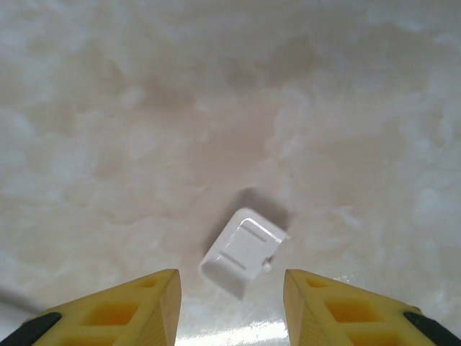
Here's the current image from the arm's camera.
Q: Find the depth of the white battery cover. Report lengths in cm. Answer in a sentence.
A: The camera is 18.9 centimeters from the white battery cover.
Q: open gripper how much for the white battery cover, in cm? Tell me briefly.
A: Around 3.9 centimeters across.
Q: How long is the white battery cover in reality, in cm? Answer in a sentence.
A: It's about 5.6 centimeters long.
